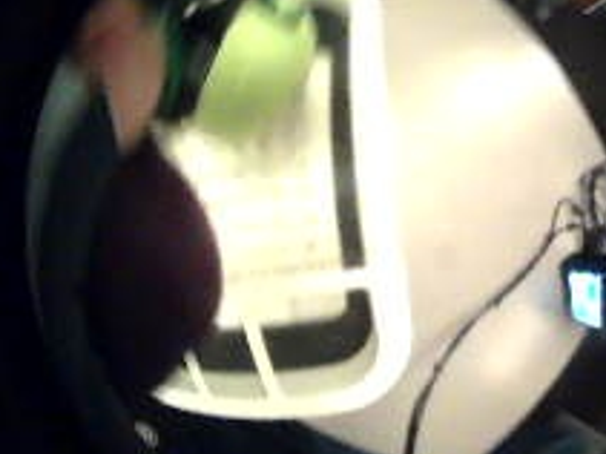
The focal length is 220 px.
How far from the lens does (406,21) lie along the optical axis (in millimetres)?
234

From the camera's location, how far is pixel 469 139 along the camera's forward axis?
22.1cm

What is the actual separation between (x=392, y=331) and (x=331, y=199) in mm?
125

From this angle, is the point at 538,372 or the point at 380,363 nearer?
the point at 380,363

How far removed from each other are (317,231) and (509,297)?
300 millimetres

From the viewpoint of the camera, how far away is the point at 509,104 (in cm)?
20.2

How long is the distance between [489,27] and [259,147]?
48.9cm

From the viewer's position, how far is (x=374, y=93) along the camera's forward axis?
0.453 feet

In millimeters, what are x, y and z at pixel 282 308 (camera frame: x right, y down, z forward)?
(-23, 80, 213)

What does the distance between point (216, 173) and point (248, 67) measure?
12.7 cm

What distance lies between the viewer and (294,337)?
0.671 feet

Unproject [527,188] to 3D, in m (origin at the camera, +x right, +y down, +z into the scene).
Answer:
(0.322, -0.053, 0.202)

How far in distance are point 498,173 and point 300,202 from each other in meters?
0.272

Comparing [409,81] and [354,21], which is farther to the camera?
[409,81]

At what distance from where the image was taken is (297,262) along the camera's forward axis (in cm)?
21.3

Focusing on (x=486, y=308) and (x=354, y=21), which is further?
(x=486, y=308)

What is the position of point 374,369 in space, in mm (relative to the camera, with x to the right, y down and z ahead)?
(46, 109, 142)

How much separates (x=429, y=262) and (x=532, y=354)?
11.69 inches

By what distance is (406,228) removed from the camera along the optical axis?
9.47 inches

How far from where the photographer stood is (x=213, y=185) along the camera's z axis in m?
0.227

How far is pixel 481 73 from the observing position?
211mm
